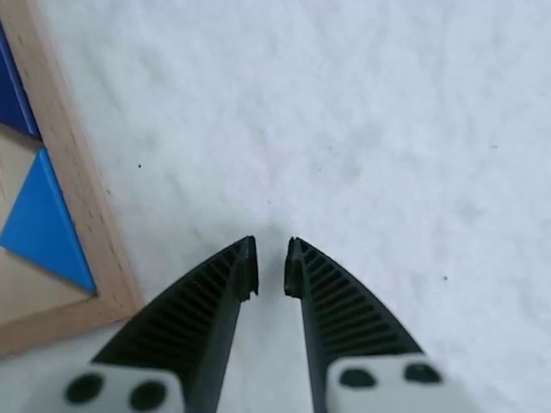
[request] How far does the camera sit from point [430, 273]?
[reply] Roughly 149 mm.
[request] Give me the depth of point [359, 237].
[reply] Roughly 148 mm.
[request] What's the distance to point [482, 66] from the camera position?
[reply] Roughly 150 mm.
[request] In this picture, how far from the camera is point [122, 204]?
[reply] Roughly 149 mm.
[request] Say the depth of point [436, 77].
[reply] Roughly 151 mm.
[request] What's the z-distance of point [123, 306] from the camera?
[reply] Roughly 135 mm.
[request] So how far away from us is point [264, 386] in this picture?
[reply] Roughly 152 mm.
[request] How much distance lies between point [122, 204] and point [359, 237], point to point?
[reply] Roughly 91 mm.
